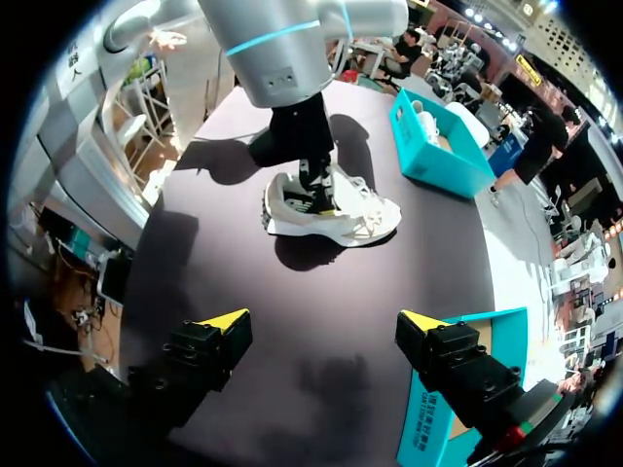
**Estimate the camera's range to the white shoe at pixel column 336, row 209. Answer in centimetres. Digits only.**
35.4

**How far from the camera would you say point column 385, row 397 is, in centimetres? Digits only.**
31.0

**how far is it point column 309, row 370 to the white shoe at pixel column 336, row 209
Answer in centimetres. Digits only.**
29.4

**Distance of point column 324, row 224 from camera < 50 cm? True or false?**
true

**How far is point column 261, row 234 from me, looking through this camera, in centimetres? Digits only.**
40.1

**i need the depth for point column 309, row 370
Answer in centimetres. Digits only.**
31.5

